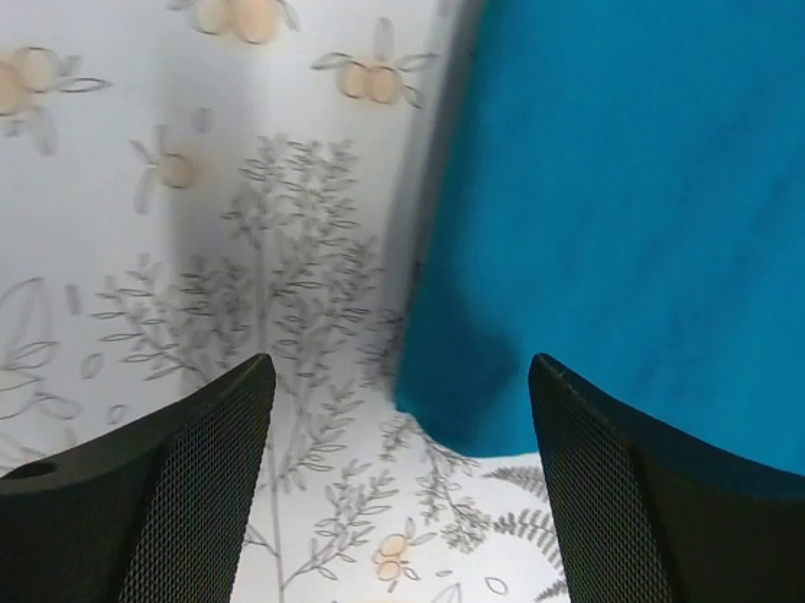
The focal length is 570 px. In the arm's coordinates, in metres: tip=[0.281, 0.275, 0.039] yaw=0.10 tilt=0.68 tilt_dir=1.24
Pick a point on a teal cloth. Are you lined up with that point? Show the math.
Teal cloth: pixel (653, 210)
Where the gripper would land if it went straight down: (375, 336)
Offset right in the image ≈ 0.082 m
Offset up in the image ≈ 0.037 m
Image right, in the arm's axes = (cos(yaw), sin(yaw)) = (cos(0.10), sin(0.10)) = (0.995, 0.100)
Image up, in the arm's axes = (-sin(yaw), cos(yaw)) = (-0.100, 0.995)
Move = offset right × image right + offset up × image up = 0.082 × (0.995, 0.100) + 0.037 × (-0.100, 0.995) = (0.078, 0.045) m
New position = tip + move = (0.281, 0.275) + (0.078, 0.045) = (0.359, 0.320) m
Length of the move = √(0.078² + 0.045²) = 0.090 m
Lined up (within 0.02 m)? 0.090 ≥ 0.02, so no
